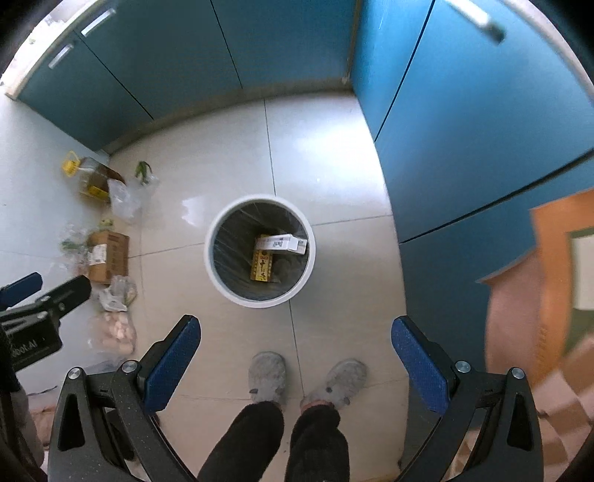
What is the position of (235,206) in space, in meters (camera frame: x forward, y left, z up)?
(0.506, 0.138, 0.100)

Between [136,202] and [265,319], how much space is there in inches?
25.73

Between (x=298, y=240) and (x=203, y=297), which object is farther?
(x=203, y=297)

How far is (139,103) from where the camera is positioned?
60.5cm

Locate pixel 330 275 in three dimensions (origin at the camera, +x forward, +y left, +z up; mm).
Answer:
(698, -107, -77)

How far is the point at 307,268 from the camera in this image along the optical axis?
1.481 feet

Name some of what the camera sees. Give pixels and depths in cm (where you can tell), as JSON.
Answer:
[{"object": "cardboard box", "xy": [108, 256], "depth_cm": 66.0}, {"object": "oil bottle", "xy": [91, 180]}]

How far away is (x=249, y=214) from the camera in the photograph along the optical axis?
1.808 ft

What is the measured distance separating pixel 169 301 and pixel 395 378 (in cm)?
84.5

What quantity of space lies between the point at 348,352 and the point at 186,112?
1116 mm

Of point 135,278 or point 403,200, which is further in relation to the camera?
point 135,278

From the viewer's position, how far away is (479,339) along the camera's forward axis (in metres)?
0.265

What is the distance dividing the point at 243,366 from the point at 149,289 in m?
0.464

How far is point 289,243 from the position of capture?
0.473 metres

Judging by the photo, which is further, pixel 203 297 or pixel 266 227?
pixel 203 297

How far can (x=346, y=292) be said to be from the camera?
0.688 m

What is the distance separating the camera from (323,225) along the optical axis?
716 millimetres

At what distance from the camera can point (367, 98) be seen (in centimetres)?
60.6
